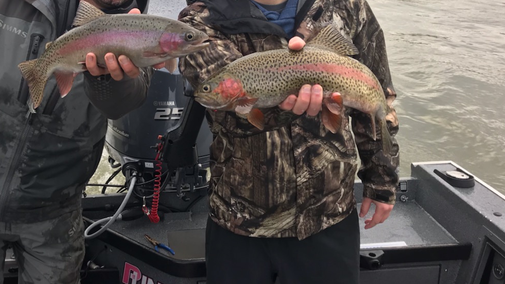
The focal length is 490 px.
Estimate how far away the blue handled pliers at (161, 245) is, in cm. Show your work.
Edge pixels: (144, 237), (175, 253)
Physical span across the view ≈ 23.0 cm
Span in pixels = sqrt((175 - 144)^2 + (253 - 237)^2) = 35 px
Distance from the camera = focal length * physical span / span in pixels = 490 * 23.0 / 35 = 322.0 cm
